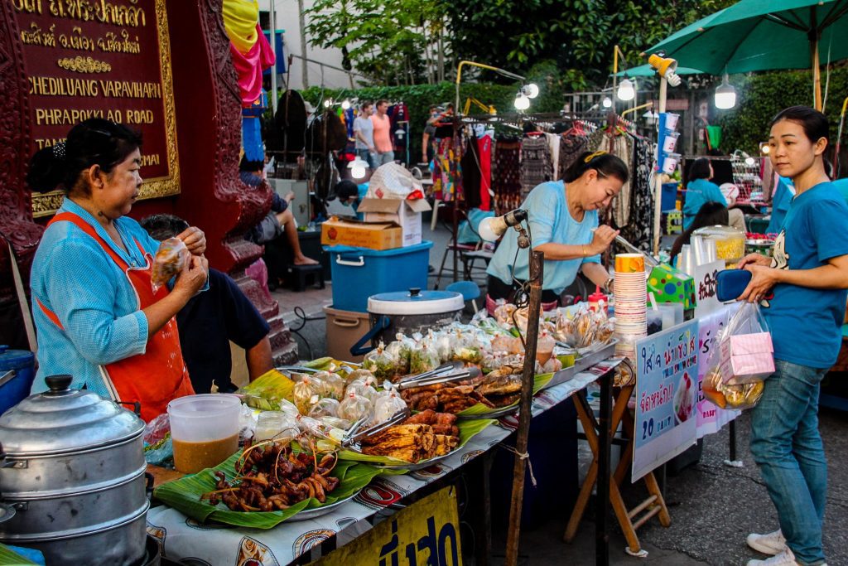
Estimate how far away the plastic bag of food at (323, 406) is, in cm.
257.8
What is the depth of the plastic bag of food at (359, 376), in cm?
290.6
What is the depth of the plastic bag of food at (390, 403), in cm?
253.7
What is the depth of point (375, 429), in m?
2.39
